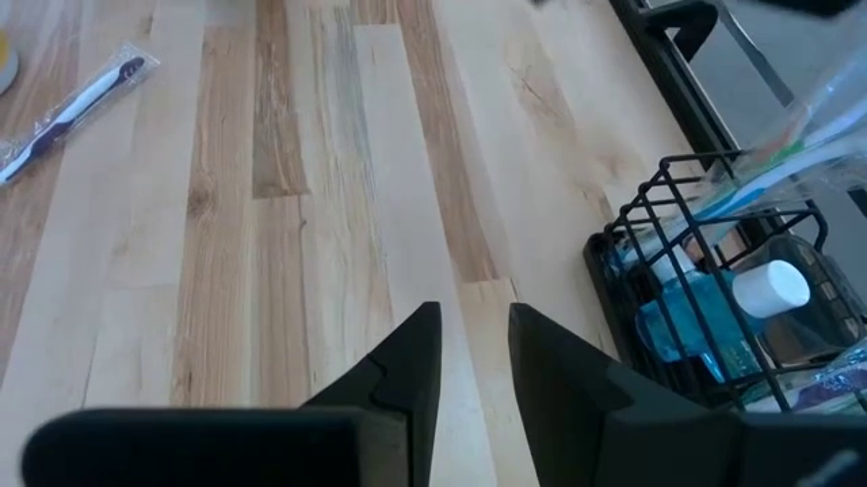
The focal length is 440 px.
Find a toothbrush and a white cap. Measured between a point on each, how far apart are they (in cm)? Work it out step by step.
Toothbrush: pixel (122, 73), depth: about 35.2 cm
White cap: pixel (772, 288), depth: about 19.9 cm
Offset across the image: about 43.7 cm
Depth offset = 35.2 - 19.9 = 15.3 cm
Total distance = sqrt(offset across the image^2 + depth offset^2) = sqrt(43.7^2 + 15.3^2) = 46.3 cm
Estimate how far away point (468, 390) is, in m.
0.264
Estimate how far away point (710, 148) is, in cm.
35.9
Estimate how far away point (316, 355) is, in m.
0.266
